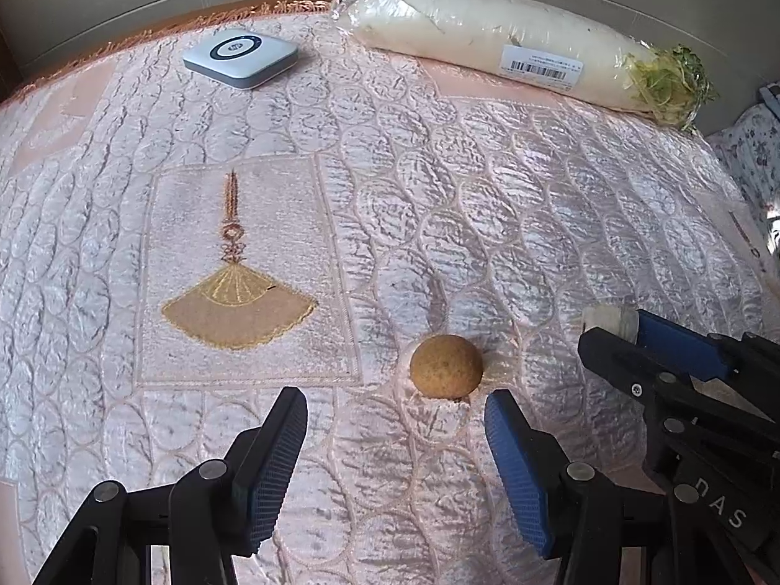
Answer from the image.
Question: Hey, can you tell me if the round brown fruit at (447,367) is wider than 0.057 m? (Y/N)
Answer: N

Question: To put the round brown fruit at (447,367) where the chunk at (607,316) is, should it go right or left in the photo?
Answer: right

